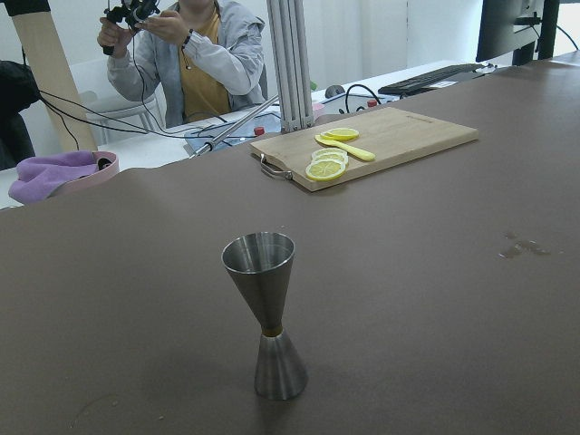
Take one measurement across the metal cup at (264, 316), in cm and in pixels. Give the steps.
Physical span ~ 12.3 cm
Opposite edges: (256, 232), (272, 398)
Span in pixels = sqrt((272 - 256)**2 + (398 - 232)**2) = 167 px
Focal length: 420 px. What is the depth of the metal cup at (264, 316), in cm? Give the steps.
Depth = focal length * physical span / span in pixels = 420 * 12.3 / 167 = 30.9 cm
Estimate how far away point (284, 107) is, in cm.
84.3
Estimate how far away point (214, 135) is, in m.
1.189
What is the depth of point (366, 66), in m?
2.803
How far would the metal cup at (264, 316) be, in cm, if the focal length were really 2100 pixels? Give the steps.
Depth = focal length * physical span / span in pixels = 2100 * 12.3 / 167 = 154.7 cm
